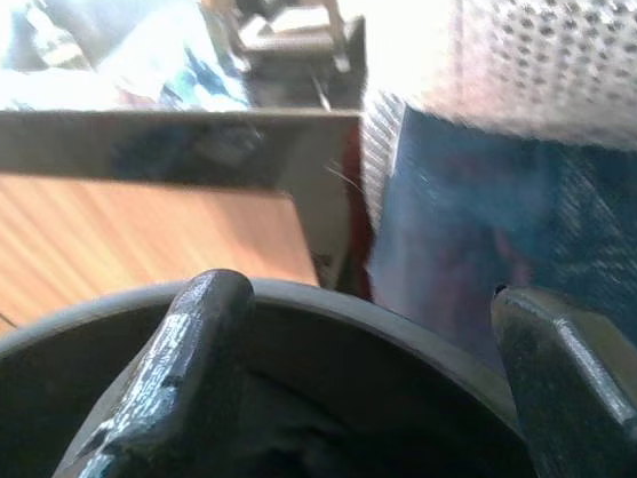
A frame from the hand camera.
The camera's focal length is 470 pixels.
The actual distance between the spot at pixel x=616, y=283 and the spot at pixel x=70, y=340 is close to 256 millimeters.
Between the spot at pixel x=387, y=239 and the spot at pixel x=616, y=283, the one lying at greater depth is the spot at pixel x=387, y=239.
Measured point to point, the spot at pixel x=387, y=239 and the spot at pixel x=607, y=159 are 200 millimeters apart.
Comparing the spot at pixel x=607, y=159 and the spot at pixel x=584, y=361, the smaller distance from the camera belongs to the spot at pixel x=584, y=361.
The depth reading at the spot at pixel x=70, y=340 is 170 millimeters.
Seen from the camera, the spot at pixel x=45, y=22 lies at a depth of 832 millimeters.
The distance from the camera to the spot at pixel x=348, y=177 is 403 millimeters.
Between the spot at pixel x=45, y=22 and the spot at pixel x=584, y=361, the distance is 1006 millimeters.
